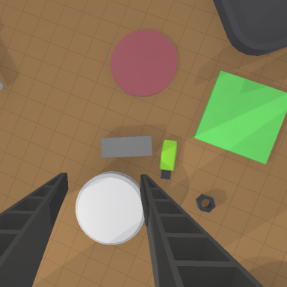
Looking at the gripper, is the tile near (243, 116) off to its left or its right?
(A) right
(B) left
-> A
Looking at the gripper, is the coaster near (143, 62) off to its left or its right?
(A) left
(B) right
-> B
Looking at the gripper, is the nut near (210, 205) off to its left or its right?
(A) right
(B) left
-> A
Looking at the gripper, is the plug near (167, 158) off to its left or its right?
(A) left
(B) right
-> B
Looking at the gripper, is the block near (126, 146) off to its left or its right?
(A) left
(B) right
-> B
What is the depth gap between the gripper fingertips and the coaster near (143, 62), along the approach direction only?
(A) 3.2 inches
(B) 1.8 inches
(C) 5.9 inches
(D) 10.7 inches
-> C
